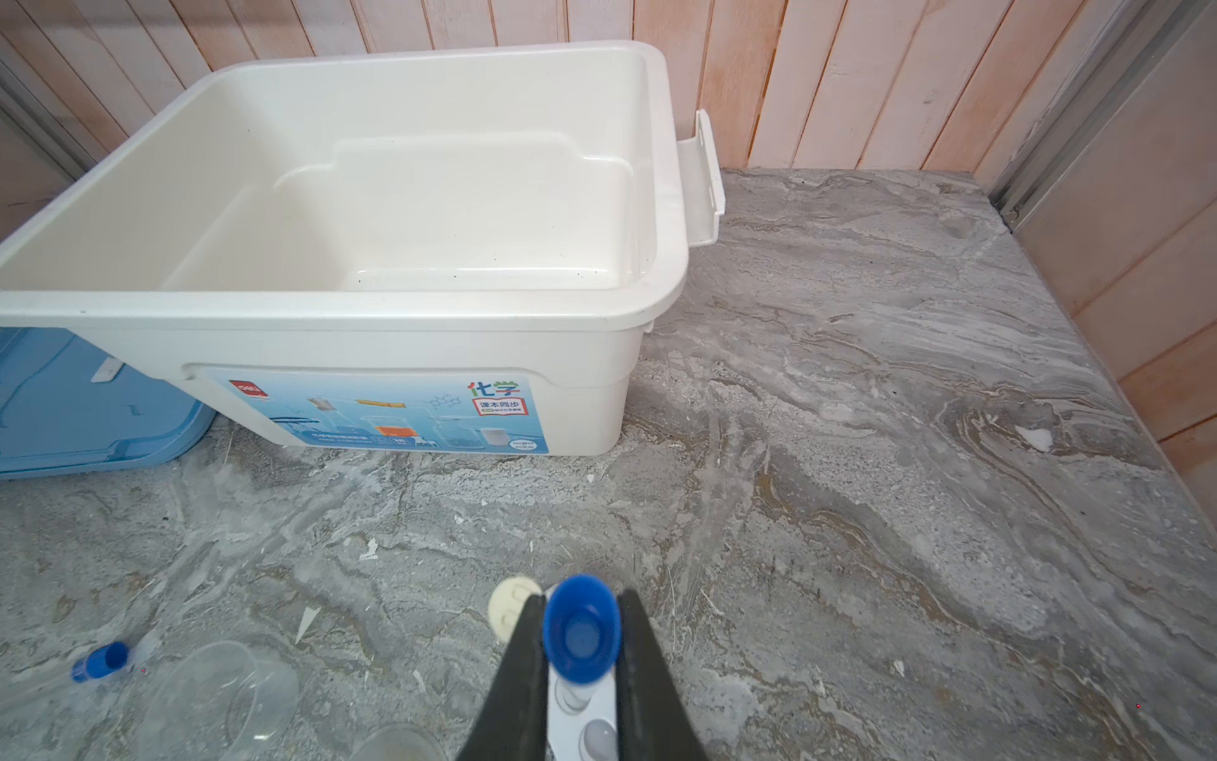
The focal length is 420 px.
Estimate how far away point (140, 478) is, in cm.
32.6
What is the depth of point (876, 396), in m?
0.323
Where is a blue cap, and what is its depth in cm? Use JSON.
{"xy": [580, 632], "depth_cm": 7.9}
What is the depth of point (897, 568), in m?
0.259
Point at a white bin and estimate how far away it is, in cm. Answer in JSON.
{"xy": [382, 247], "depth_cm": 41.3}
